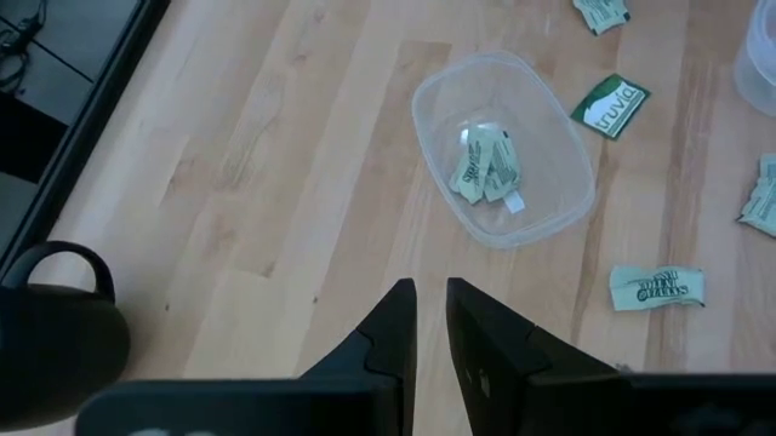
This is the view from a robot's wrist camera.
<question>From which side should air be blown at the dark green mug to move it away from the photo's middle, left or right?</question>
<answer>Right</answer>
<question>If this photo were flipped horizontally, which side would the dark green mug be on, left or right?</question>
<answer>Right</answer>
